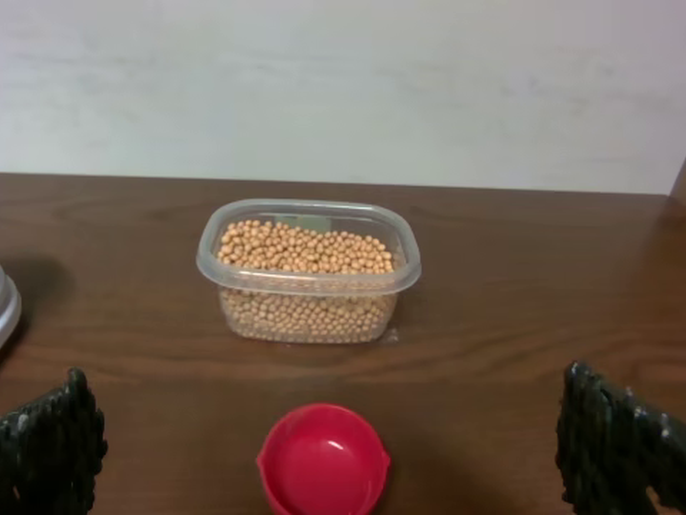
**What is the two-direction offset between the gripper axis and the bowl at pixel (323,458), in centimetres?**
0.1 cm right, then 13.4 cm down.

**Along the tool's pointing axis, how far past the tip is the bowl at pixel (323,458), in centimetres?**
Roughly 11.2 cm.

